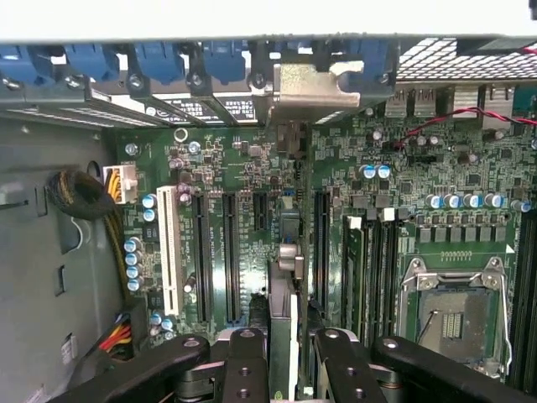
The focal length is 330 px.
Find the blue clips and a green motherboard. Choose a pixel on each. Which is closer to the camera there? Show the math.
Blue clips: at (159, 64), depth ≈ 9.6 cm
Green motherboard: at (252, 159), depth ≈ 22.0 cm
Compare the depths: 9.6 < 22.0
Answer: blue clips
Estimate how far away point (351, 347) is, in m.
0.099
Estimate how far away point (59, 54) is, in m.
0.101
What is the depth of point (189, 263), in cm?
22.9
